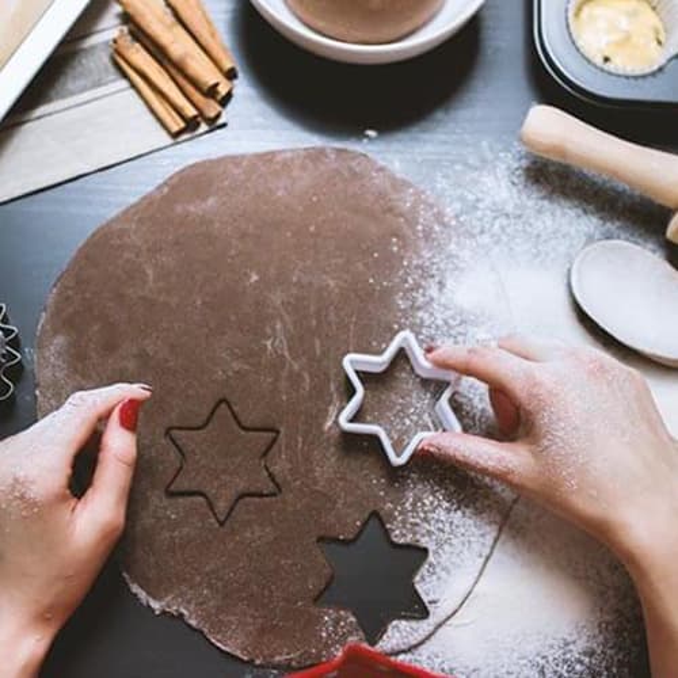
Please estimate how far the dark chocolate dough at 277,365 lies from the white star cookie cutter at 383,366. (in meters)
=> 0.058
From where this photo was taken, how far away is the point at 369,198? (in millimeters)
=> 987
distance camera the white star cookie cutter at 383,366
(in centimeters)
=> 95.0
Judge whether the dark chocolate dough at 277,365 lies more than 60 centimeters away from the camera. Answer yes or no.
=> yes
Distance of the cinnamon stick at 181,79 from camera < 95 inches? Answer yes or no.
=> yes
